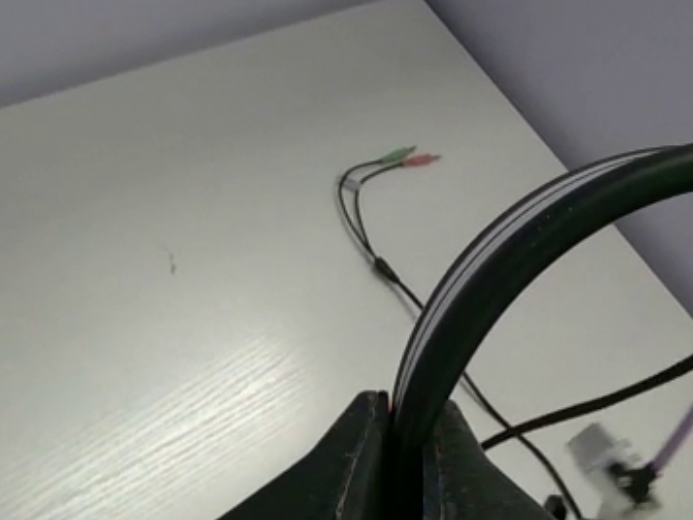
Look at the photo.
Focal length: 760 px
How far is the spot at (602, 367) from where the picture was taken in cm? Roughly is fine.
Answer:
73 centimetres.
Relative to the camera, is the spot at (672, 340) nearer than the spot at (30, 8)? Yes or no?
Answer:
No.
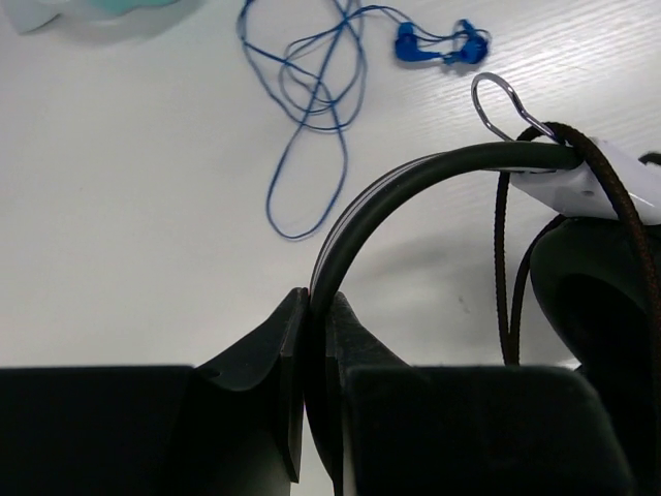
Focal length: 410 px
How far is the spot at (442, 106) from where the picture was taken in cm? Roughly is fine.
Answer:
27 centimetres.
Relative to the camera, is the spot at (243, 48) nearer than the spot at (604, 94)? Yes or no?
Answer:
No.
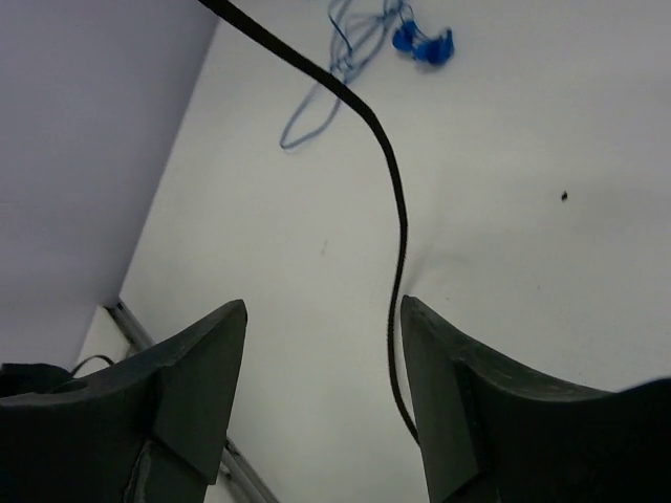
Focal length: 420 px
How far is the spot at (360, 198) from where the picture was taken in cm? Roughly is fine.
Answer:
32 centimetres.
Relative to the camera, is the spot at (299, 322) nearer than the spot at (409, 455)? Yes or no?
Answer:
No.
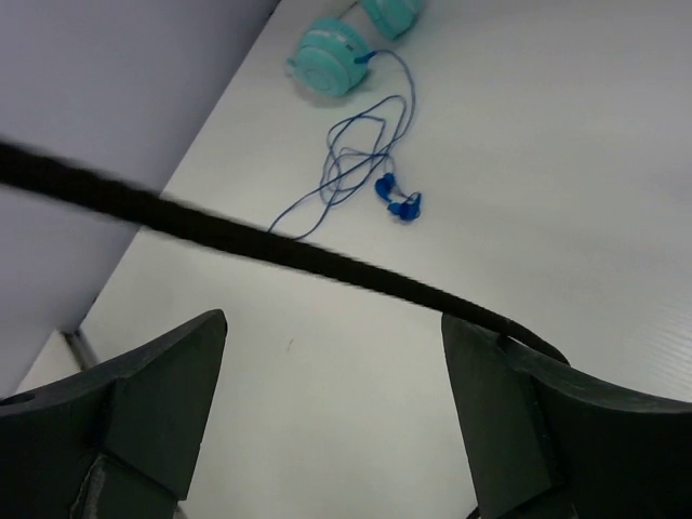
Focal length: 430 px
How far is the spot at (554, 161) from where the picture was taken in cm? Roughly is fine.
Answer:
32 centimetres.
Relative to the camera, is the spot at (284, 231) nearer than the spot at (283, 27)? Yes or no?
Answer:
Yes.
